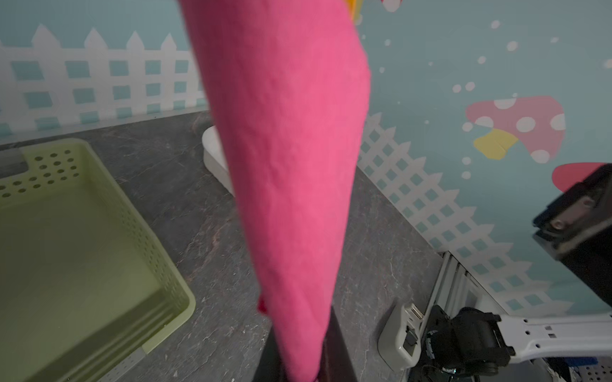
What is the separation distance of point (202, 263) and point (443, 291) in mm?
601

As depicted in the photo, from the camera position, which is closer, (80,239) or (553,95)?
(80,239)

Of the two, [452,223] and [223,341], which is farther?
[452,223]

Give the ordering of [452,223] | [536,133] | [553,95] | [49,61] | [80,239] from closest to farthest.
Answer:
1. [80,239]
2. [49,61]
3. [553,95]
4. [536,133]
5. [452,223]

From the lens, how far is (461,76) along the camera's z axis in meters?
0.572

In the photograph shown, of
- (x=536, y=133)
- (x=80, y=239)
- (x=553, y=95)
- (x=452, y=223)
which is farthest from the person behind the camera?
(x=452, y=223)

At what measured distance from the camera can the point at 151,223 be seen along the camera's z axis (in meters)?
0.404

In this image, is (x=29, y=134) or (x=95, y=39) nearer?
(x=95, y=39)

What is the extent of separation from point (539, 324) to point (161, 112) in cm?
85.4

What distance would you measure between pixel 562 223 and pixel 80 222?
0.555 meters

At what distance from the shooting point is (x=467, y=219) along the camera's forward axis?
67.7 cm

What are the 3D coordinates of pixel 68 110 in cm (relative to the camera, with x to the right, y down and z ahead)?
(-44.0, -14.0, 43.5)

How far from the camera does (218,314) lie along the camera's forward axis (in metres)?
0.376

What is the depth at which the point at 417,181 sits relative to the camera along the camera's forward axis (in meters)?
0.728

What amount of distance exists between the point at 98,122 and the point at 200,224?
0.990ft

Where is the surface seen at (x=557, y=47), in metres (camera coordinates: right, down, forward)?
(0.496, -0.266, 0.462)

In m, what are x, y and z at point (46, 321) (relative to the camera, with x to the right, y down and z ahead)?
(-0.312, 0.147, 0.289)

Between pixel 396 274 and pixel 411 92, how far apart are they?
45.6 cm

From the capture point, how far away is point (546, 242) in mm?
178

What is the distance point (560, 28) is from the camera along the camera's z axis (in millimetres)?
450

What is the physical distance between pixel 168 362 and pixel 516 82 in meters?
0.802

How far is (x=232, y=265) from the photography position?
0.428 meters

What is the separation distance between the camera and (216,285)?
1.304ft
